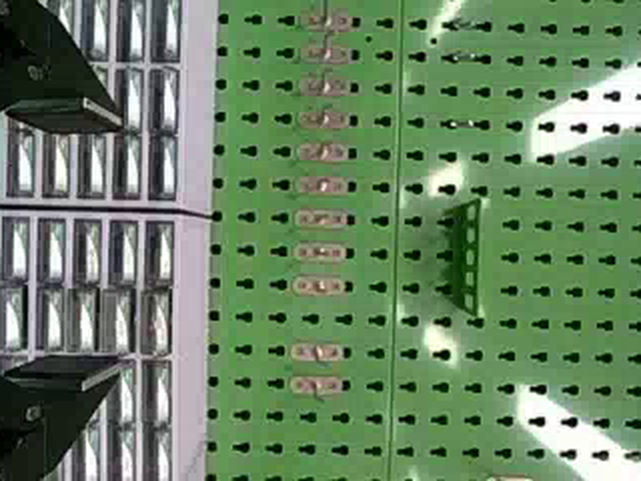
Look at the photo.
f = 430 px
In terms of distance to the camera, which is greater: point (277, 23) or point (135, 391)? Point (277, 23).
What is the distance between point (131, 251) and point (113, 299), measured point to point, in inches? 2.2 inches.
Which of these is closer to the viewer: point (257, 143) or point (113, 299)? Point (113, 299).
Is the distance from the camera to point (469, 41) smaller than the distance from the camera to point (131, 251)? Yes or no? No.
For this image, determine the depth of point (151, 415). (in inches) 19.3 inches.
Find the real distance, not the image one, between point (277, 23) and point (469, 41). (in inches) 11.5 inches.
